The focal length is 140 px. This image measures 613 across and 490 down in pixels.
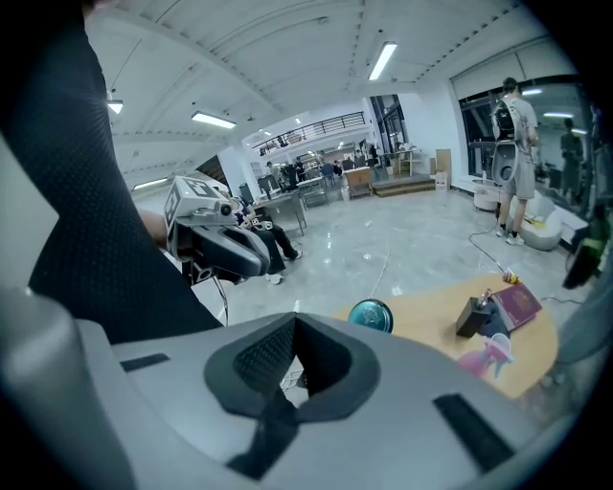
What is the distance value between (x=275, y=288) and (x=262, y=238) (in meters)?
0.556

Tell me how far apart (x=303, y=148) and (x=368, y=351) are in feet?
16.344

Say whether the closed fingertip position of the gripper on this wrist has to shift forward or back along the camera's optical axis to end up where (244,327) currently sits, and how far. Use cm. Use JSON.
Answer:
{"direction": "back", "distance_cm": 2.5}

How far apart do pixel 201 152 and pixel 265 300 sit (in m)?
4.647

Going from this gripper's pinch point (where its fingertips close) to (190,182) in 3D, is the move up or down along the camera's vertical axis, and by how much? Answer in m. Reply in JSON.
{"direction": "up", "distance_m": 0.145}

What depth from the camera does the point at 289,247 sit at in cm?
179.7

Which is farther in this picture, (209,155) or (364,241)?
(209,155)

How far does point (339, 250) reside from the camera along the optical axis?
180.7 centimetres

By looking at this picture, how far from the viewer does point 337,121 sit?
3507 mm

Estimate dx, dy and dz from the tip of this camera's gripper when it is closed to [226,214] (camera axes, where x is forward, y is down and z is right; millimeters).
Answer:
(91, -97, -102)

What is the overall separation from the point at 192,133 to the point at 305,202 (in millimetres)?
3407

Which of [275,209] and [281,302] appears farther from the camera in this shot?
[275,209]

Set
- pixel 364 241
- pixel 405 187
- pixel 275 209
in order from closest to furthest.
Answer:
1. pixel 364 241
2. pixel 275 209
3. pixel 405 187

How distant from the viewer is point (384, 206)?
2.606m

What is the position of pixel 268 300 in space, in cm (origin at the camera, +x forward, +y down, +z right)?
(138.8, 56.6, -32.1)

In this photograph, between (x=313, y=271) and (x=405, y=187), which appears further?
(x=405, y=187)

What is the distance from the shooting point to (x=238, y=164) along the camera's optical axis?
4013 mm

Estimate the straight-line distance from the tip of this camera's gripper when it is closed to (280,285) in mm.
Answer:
1502

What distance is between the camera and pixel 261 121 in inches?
117.78

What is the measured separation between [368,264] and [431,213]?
5.333ft

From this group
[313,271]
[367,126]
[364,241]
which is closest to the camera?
[313,271]

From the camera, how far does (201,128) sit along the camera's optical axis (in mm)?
2385

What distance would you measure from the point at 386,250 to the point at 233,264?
1.721 metres

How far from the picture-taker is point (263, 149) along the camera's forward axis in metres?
4.083

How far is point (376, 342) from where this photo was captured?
0.212 feet

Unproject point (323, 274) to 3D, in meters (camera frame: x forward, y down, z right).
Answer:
(1.509, 0.312, 0.240)

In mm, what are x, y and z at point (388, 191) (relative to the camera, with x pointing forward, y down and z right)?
(3045, -1271, 2101)
